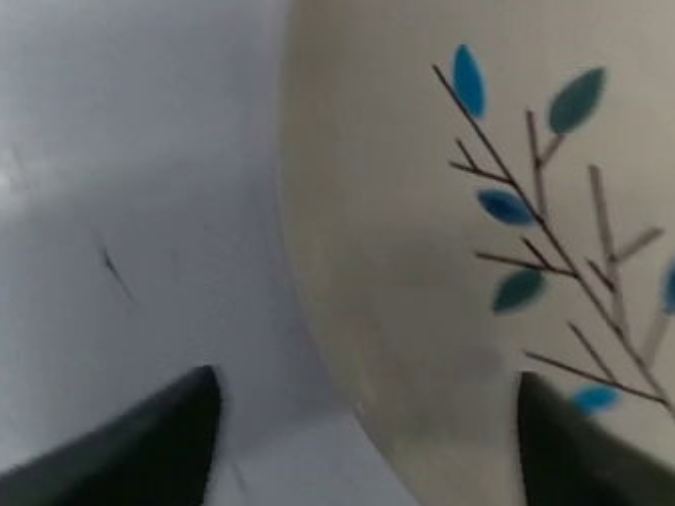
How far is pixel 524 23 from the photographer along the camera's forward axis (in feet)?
0.60

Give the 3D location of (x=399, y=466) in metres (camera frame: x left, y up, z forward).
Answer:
(-0.015, -0.052, 0.188)

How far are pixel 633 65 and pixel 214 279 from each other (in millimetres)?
112

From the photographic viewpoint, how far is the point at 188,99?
0.17 metres

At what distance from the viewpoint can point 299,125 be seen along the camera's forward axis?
0.17m

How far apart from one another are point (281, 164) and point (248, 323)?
0.117 ft

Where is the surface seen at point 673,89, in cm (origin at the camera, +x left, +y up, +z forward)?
(-8.4, 4.1, 19.3)

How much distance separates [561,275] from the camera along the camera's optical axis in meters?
0.19

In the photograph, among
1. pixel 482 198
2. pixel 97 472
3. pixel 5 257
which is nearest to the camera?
pixel 97 472

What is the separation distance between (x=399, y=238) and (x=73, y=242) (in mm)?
70

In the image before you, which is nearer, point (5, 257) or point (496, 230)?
point (5, 257)

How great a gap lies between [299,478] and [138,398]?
0.140ft

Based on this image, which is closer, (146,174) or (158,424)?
(158,424)

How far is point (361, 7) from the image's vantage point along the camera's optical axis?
0.568 feet

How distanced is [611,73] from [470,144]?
4.0cm

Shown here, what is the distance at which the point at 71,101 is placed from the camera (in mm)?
160

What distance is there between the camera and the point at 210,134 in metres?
0.17

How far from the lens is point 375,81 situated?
17.6 centimetres

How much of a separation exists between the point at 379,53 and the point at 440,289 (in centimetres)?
5.5

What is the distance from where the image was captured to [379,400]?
18.5cm

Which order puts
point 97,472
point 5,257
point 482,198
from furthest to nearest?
point 482,198 > point 5,257 > point 97,472

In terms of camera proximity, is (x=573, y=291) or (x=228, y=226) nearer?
(x=228, y=226)

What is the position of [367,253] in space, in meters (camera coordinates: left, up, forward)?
(-0.007, 0.000, 0.180)
